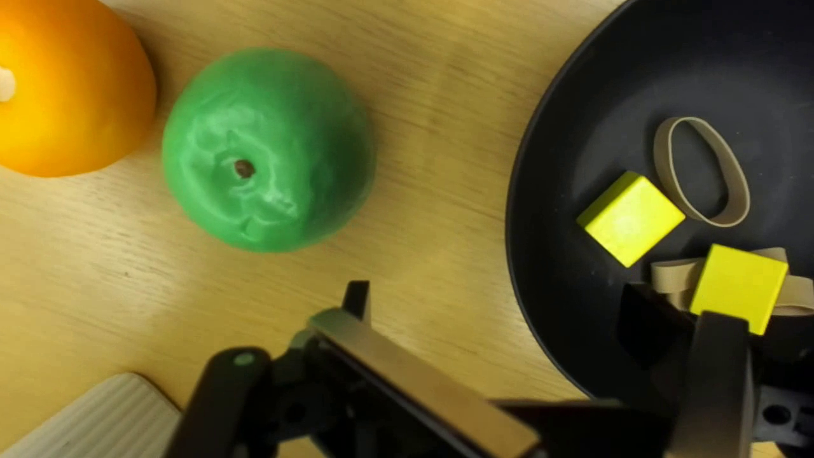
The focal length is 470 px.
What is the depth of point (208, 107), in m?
0.153
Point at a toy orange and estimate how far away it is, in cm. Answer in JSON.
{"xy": [77, 80], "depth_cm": 17.4}
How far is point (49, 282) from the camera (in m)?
0.262
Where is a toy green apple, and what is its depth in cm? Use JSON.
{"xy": [269, 156], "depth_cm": 15.4}
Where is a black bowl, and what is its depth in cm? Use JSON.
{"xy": [708, 59], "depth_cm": 19.7}
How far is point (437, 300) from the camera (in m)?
0.246
